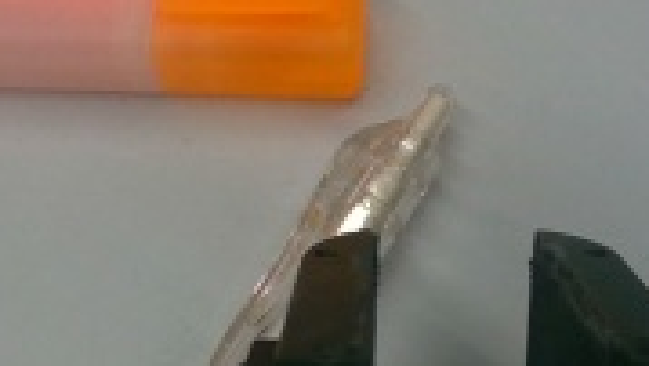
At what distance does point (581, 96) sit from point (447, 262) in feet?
0.14

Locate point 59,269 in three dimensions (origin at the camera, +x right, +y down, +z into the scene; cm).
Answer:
(-4.3, 1.5, 13.3)

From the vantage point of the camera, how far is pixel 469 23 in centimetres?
15.3

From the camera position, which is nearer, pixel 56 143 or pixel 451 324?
pixel 451 324

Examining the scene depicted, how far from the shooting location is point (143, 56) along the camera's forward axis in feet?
0.46

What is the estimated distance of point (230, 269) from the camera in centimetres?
13.0

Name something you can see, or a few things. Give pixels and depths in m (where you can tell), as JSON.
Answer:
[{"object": "orange-capped highlighter", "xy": [34, 19], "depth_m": 0.140}, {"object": "clear pen", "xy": [386, 175]}]

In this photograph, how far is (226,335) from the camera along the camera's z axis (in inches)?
4.90

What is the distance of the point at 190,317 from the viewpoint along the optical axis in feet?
0.42

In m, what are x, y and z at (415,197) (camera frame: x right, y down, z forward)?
(0.015, 0.003, 0.132)

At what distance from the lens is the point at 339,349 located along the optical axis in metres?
0.07

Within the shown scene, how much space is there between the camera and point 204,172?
5.51 inches

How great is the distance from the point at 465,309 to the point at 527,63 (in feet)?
0.17

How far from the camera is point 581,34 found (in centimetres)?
14.9

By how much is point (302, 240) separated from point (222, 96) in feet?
0.12

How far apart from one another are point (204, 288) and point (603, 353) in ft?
0.24

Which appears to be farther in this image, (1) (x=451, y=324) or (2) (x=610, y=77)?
(2) (x=610, y=77)
